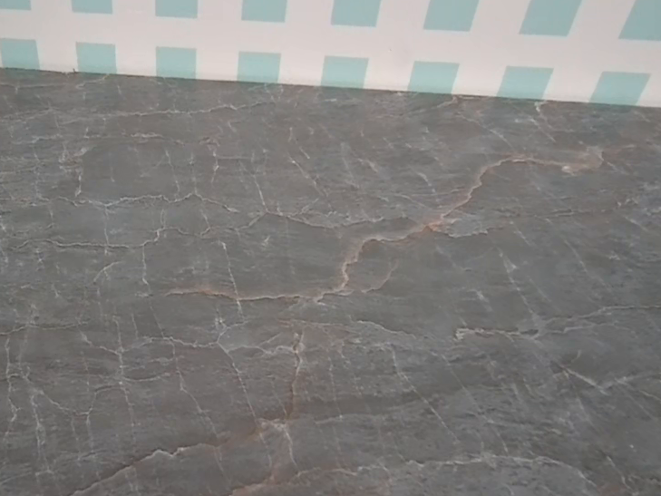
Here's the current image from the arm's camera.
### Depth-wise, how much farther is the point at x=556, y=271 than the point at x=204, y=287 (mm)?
46 mm

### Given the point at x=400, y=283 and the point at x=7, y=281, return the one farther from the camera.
The point at x=400, y=283

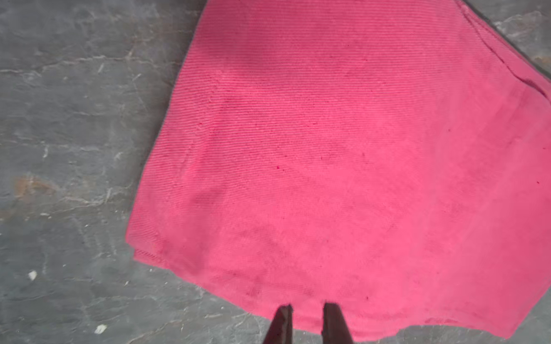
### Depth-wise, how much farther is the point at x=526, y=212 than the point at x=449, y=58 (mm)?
83 mm

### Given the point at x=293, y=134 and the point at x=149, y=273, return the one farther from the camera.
The point at x=149, y=273

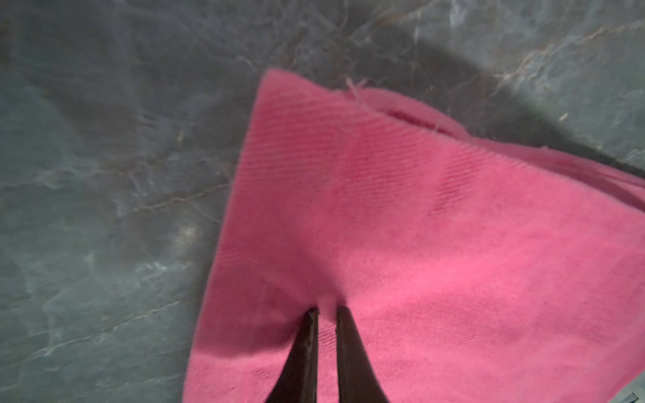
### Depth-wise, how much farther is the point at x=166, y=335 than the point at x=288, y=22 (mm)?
36 mm

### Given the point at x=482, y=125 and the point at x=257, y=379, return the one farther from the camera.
The point at x=257, y=379

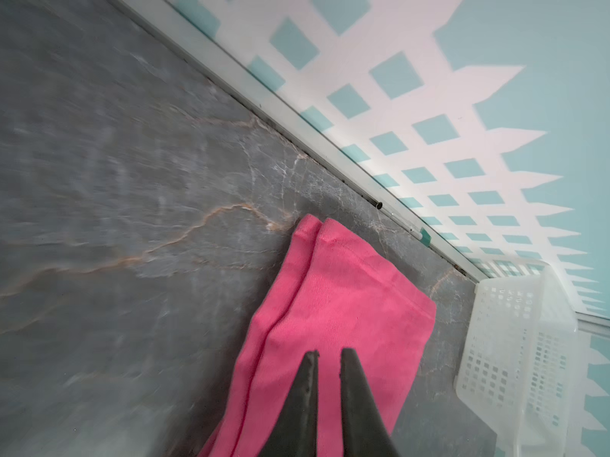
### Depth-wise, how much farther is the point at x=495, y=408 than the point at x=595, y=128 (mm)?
201 mm

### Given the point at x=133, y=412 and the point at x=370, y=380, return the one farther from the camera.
The point at x=370, y=380

